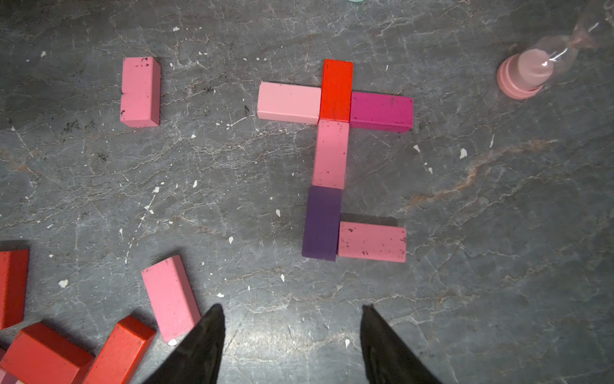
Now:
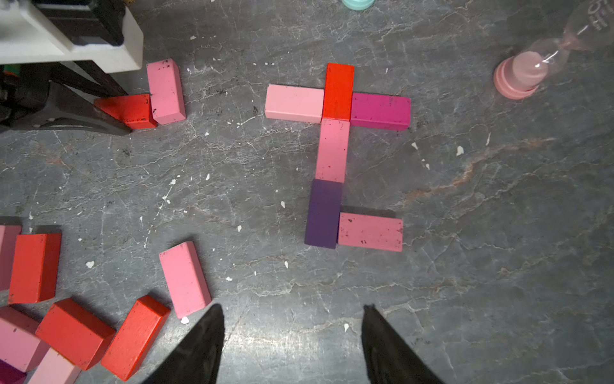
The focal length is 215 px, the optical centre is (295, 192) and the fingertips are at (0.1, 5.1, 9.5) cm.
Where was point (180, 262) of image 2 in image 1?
[166, 280]
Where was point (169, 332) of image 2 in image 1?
[154, 356]
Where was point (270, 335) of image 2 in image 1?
[266, 355]
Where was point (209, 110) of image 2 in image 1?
[195, 109]
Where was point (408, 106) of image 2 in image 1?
[410, 106]
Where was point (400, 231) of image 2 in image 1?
[403, 240]
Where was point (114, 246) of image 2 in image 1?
[90, 262]
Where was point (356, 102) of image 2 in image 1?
[355, 102]
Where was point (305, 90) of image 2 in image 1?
[301, 89]
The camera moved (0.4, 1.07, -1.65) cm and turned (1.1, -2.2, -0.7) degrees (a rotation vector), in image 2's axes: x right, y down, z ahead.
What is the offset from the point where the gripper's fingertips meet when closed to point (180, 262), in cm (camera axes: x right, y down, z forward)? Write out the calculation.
Match in image 1: (166, 280)
Lens distortion: small
Without the rotation = (166, 280) rotated by (-1.1, 2.2, 0.7) degrees = (175, 281)
Parallax in y = 281 - 262 = 19 px
Pixels from centre = 281 - 192 = 89 px
Depth = (focal length * move down - pixels from centre * move ahead) / parallax = (215 * 1.07 - 89 * (-1.65)) / 19 = (230.05 - (-146.85)) / 19 = 376.9 / 19 = 19.8 cm
Right of the camera ~ -10.6 cm
Down from the camera ~ 6.0 cm
From the fingertips = (right, down, depth) - fingertips = (-10.6, 6.0, 19.8) - (0.1, 5.1, 9.5) = (-10.7, 0.9, 10.3) cm
Is that point where the fingertips would close? no
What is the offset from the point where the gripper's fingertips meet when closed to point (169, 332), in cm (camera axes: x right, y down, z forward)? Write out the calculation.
Match in image 1: (154, 356)
Lens distortion: small
Without the rotation = (154, 356) rotated by (-1.1, 2.2, 0.7) degrees = (162, 357)
Parallax in y = 357 - 332 = 25 px
Pixels from centre = 357 - 192 = 165 px
Depth = (focal length * move down - pixels from centre * move ahead) / parallax = (215 * 1.07 - 165 * (-1.65)) / 25 = (230.05 - (-272.25)) / 25 = 502.3 / 25 = 20.1 cm
Right of the camera ~ -11.8 cm
Down from the camera ~ 12.1 cm
From the fingertips = (right, down, depth) - fingertips = (-11.8, 12.1, 20.1) - (0.1, 5.1, 9.5) = (-11.9, 7.0, 10.6) cm
Is that point where the fingertips would close? no
